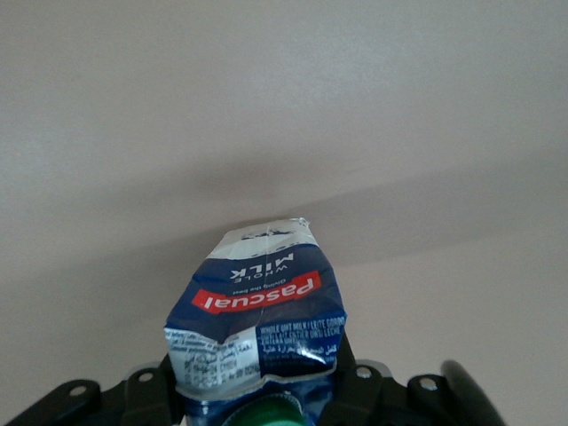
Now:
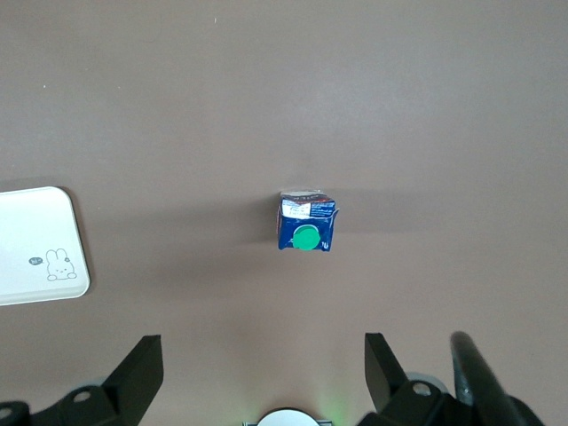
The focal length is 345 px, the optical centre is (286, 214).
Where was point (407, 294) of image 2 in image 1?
[468, 350]
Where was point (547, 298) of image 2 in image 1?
out of view
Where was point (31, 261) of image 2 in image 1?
out of view
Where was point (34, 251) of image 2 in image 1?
out of view
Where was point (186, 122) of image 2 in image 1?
[52, 137]
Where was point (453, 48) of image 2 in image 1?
out of view
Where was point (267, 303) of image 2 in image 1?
hidden
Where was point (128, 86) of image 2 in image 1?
out of view
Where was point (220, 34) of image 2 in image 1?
out of view
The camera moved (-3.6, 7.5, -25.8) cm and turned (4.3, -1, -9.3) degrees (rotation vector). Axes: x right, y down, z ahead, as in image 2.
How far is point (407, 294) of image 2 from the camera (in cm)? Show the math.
Same point in image 1: (468, 350)
Lens distortion: small
Corrected for the turn = (468, 350) rotated by (-4.3, 1, 9.3) degrees = (455, 412)
Shift in y = 412 - 294 = 118 px
Pixels from centre = 412 - 214 = 198 px
Depth = (focal length * move down - pixels from centre * move ahead) / shift = (345 * 7.5 - 198 * (-25.8)) / 118 = (2587.5 - (-5108.4)) / 118 = 7695.9 / 118 = 65.2 cm
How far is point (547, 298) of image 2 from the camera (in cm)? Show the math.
Same point in image 1: out of view, so can't triangulate
Depth ~ 63.8 cm
